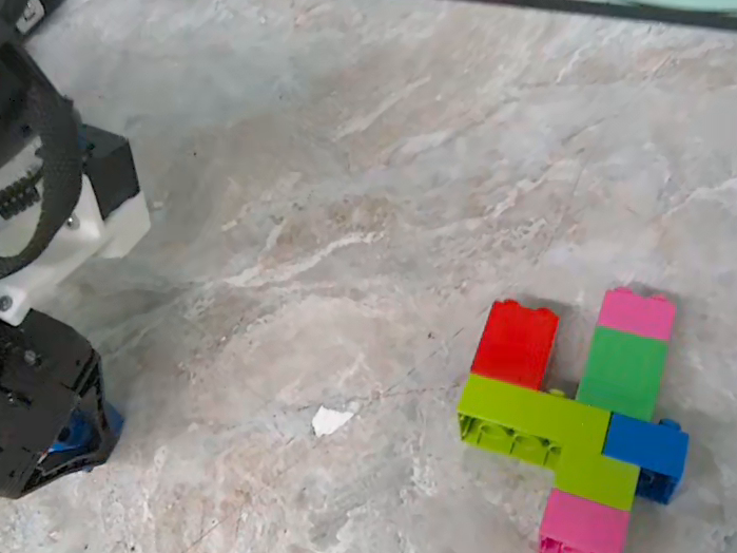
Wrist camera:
Measured from the camera, point (367, 298) is 40 cm away.
Measured from the camera, point (663, 336) is 32 cm away.
Measured from the camera, point (642, 313) is 33 cm away.
Measured from the camera, point (160, 487) is 35 cm away.
